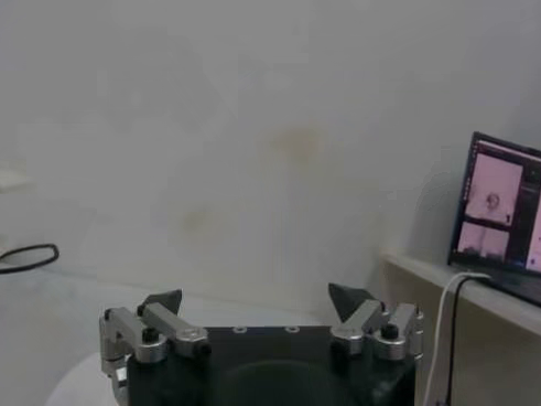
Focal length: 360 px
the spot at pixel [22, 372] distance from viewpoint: 0.33 m
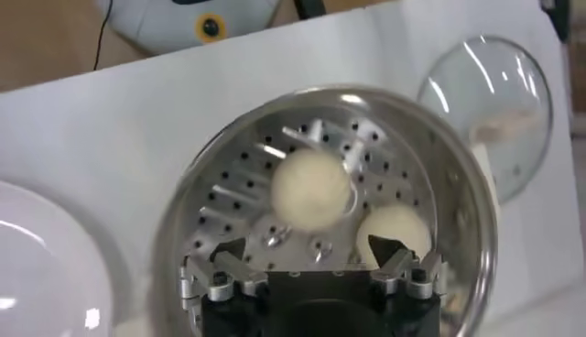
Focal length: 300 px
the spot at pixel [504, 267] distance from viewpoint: 0.57 m
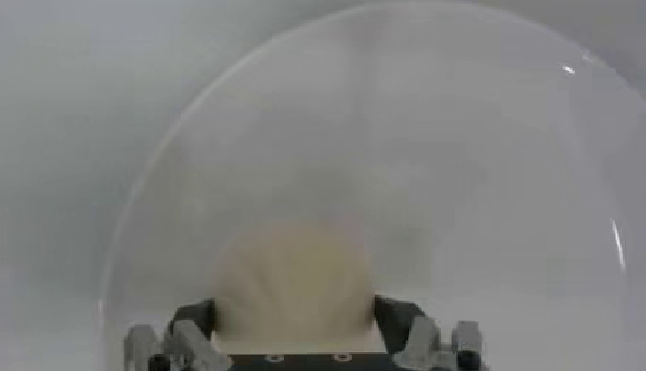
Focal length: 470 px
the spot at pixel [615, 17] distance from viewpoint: 0.28 m
